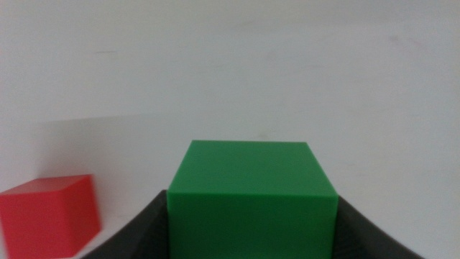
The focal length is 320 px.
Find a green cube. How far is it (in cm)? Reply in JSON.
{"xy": [253, 197], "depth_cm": 10.5}
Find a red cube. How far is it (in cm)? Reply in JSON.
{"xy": [48, 207], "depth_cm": 20.8}
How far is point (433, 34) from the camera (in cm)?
25.8
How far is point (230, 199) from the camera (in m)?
0.10
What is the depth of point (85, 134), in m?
0.27
